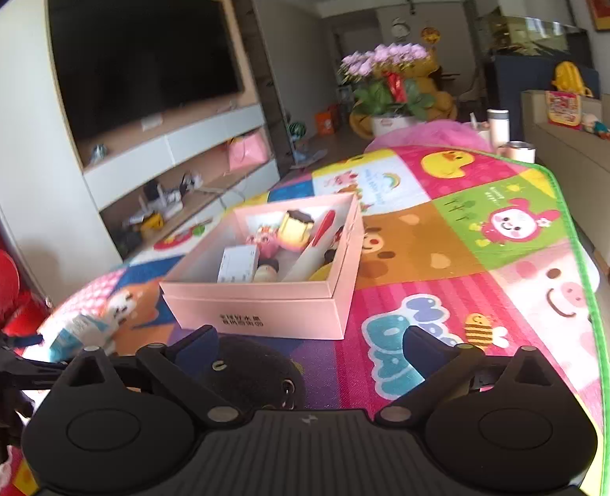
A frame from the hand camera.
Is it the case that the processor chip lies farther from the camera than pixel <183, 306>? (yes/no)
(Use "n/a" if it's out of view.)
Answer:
n/a
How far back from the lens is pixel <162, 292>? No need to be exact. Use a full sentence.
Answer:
The distance from the camera to pixel <162, 292> comes out to 42 cm.
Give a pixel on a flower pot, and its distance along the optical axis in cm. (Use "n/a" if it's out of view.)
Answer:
<392, 95>, 111 cm
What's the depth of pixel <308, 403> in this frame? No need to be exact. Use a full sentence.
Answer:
Pixel <308, 403> sits 21 cm from the camera.
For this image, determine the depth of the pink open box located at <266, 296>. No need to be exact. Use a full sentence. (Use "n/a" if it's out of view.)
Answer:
The pink open box located at <266, 296> sits 26 cm from the camera.
